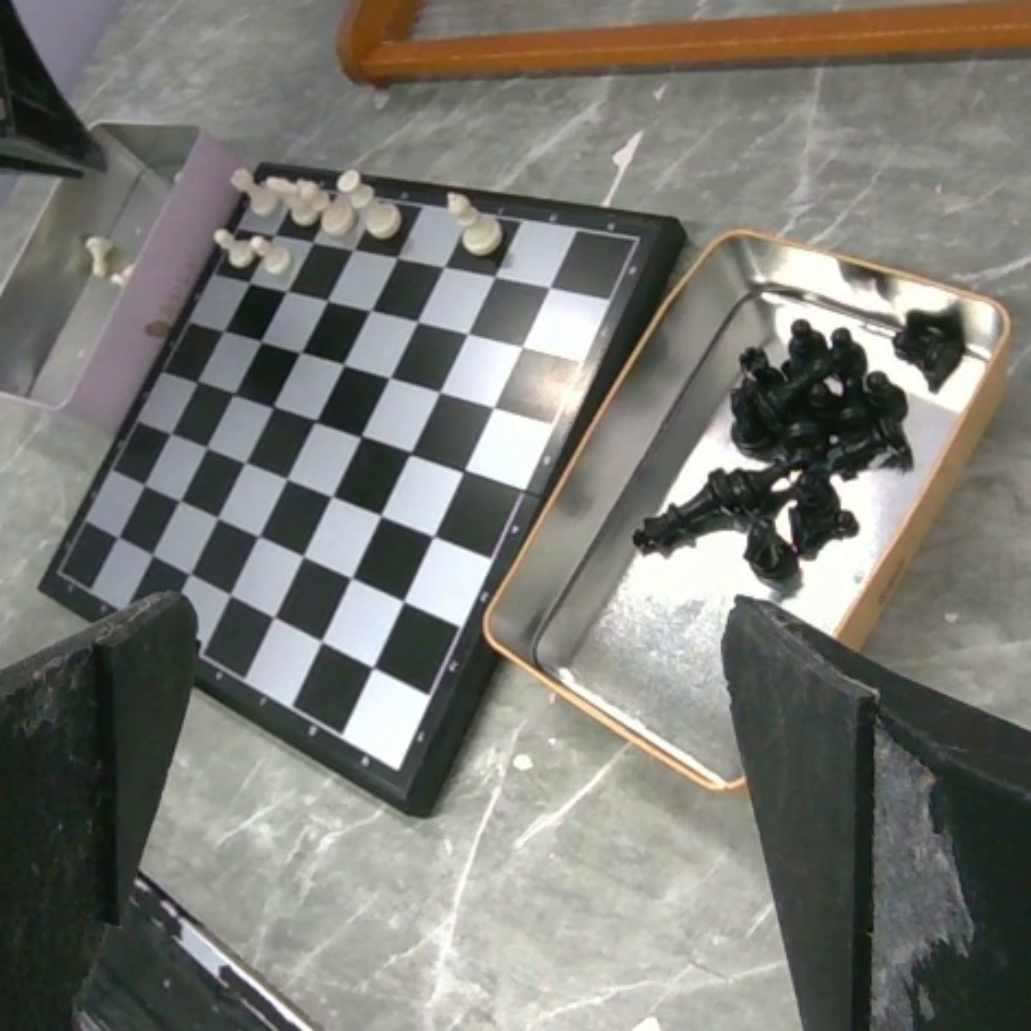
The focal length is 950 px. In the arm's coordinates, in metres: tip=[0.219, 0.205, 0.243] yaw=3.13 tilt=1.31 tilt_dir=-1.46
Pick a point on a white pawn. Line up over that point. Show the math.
White pawn: at (274, 254)
Going straight down, the gripper lands at: (758, 787)
Error right in the picture ≈ -0.228 m
Error up in the picture ≈ 0.295 m
Picture right, in the arm's axes = (cos(yaw), sin(yaw)) = (cos(3.13), sin(3.13)) = (-1.000, 0.012)
Picture up, in the arm's axes = (-sin(yaw), cos(yaw)) = (-0.012, -1.000)
Move = error right × picture right + error up × picture up = -0.228 × (-1.000, 0.012) + 0.295 × (-0.012, -1.000) = (0.224, -0.298) m
Target = tip + move = (0.219, 0.205) + (0.224, -0.298) = (0.443, -0.093) m
Distance to move = √(0.224² + (-0.298)²) = 0.373 m
Lined up to begin with (within 0.02 m)? 0.373 ≥ 0.02, so no
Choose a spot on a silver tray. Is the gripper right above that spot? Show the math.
Silver tray: at (608, 617)
Going straight down, the gripper lands at: (758, 787)
Error right in the picture ≈ -0.054 m
Error up in the picture ≈ 0.071 m
Picture right, in the arm's axes = (cos(yaw), sin(yaw)) = (cos(3.13), sin(3.13)) = (-1.000, 0.012)
Picture up, in the arm's axes = (-sin(yaw), cos(yaw)) = (-0.012, -1.000)
Move = error right × picture right + error up × picture up = -0.054 × (-1.000, 0.012) + 0.071 × (-0.012, -1.000) = (0.053, -0.072) m
Target = tip + move = (0.219, 0.205) + (0.053, -0.072) = (0.272, 0.133) m
Distance to move = √(0.053² + (-0.072)²) = 0.089 m
Lined up (within 0.02 m)? 0.089 ≥ 0.02, so no
